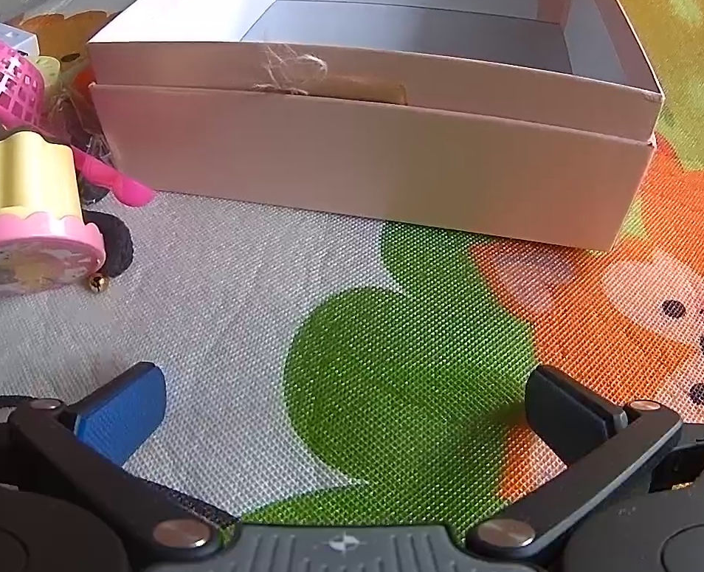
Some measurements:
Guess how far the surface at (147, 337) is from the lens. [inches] Around 6.6 in.
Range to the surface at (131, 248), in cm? Maybe 19.1 cm.
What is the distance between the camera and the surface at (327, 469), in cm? 14.1 cm from the camera.
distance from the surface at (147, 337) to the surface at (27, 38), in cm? approx 27.2 cm
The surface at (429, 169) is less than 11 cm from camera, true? no
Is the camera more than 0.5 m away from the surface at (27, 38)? no
